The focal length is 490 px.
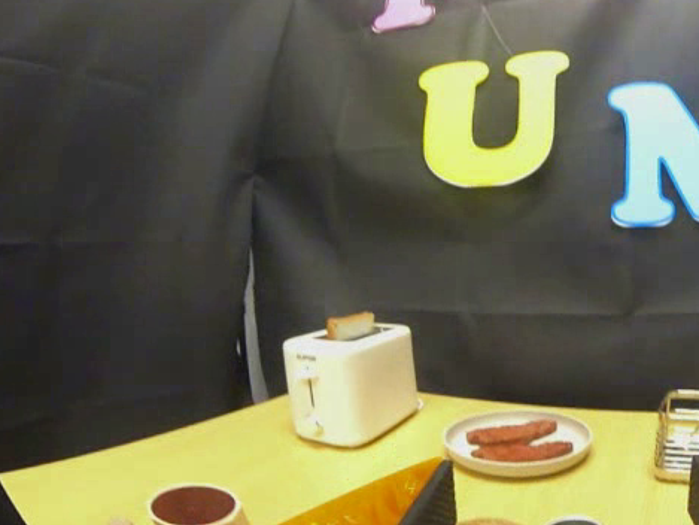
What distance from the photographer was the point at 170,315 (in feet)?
3.794

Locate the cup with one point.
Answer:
[193, 512]

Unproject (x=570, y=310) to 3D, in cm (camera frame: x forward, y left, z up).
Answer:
(78.5, -38.1, -9.9)

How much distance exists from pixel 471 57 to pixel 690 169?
55.3 centimetres

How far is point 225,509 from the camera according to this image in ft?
1.157

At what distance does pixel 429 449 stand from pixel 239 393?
822mm

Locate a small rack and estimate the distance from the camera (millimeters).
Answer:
[687, 436], 399 millimeters

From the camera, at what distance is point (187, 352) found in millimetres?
1189

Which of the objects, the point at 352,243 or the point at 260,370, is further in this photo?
the point at 260,370

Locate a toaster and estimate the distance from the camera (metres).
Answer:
[350, 384], 0.658 metres

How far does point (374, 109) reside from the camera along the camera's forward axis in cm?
111.0

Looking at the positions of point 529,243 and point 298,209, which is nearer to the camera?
point 529,243

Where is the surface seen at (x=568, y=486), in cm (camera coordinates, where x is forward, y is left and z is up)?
(44.8, -21.6, -28.9)

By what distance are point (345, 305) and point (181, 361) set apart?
46.7cm

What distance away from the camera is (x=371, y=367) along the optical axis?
0.701 meters

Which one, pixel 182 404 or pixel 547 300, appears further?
pixel 182 404

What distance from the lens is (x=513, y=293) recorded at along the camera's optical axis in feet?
2.820

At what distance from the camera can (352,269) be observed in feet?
3.686

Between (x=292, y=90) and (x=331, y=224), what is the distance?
485mm

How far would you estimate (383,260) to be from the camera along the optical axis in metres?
1.065
